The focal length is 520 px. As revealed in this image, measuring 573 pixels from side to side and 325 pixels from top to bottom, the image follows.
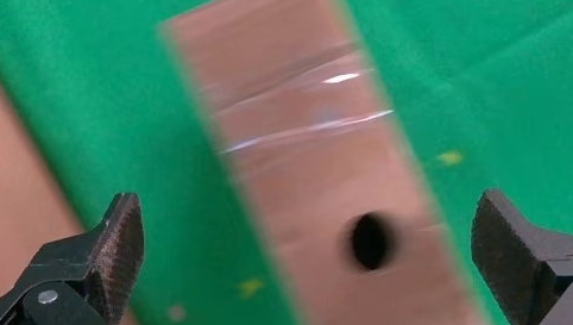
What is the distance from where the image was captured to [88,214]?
43.4 centimetres

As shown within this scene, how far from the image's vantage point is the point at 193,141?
435mm

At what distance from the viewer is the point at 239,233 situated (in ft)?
1.44

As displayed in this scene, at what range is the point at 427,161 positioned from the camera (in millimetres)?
437

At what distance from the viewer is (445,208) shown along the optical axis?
0.44m

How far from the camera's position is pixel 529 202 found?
1.439ft

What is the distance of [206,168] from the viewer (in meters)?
0.44

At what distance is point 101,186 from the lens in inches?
17.12
